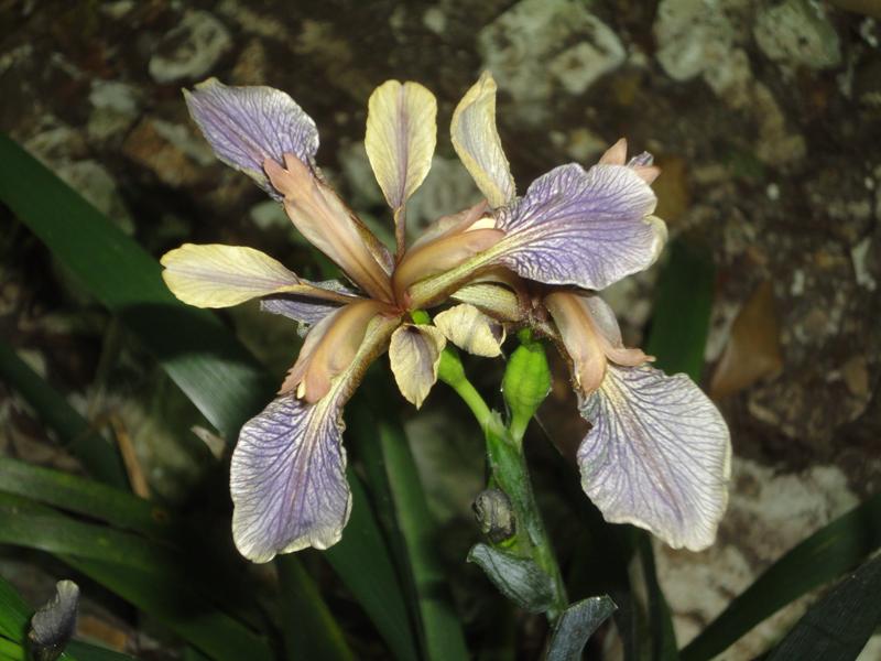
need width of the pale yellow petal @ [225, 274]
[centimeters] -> approximately 0.9 cm
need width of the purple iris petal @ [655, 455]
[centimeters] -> approximately 2.2 cm
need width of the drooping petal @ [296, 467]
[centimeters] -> approximately 1.8 cm
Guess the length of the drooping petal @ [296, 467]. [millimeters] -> approximately 39 mm
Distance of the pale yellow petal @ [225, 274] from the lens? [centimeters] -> approximately 21.7 cm
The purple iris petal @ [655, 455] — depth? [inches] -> approximately 8.3 in
